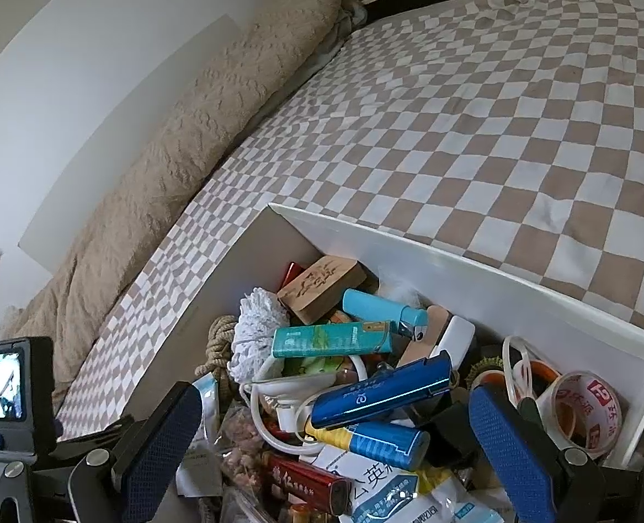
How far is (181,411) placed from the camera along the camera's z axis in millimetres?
90

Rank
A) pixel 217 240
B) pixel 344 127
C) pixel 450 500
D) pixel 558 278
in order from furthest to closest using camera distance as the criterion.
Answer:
pixel 217 240 > pixel 344 127 > pixel 558 278 > pixel 450 500

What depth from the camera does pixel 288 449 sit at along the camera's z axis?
18.0cm

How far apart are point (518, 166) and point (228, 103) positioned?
78.7 centimetres

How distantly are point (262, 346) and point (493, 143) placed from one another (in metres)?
0.310

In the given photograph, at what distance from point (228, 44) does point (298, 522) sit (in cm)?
129.1

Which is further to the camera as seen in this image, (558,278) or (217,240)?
(217,240)

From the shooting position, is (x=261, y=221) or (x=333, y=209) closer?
(x=261, y=221)

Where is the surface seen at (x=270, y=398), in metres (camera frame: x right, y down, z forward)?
(-0.035, 0.089, 0.208)

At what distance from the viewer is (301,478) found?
0.154 meters

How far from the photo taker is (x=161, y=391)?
0.944 feet

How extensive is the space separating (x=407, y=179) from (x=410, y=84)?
26.2 centimetres

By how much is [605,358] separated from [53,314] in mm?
1219

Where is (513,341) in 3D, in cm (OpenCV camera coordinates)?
(10.2, 4.1, 15.7)

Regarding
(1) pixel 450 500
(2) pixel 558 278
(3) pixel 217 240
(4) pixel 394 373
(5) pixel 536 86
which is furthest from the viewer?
(3) pixel 217 240

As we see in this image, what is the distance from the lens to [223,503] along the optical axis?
0.601 feet

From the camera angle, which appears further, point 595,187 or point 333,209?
point 333,209

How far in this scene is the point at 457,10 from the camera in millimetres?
606

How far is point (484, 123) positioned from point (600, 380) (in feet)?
1.086

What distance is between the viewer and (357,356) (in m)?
0.202

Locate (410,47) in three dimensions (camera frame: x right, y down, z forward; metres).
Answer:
(0.188, -0.480, 0.632)

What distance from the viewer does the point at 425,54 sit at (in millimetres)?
565

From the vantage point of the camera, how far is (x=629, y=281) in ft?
0.512
